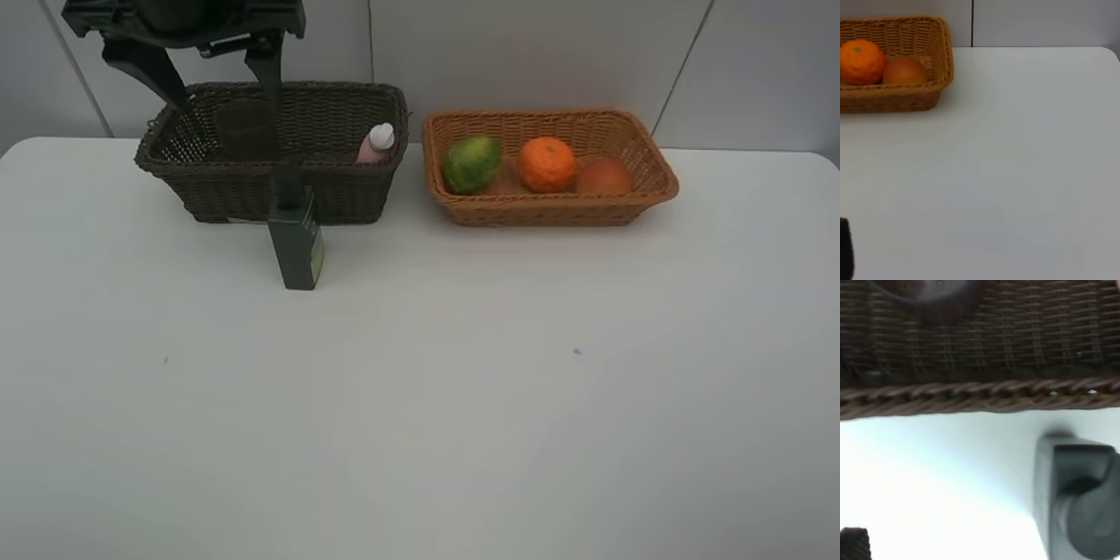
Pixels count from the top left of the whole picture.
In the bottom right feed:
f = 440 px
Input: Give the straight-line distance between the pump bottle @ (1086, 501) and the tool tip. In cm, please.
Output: About 7.0 centimeters straight-line.
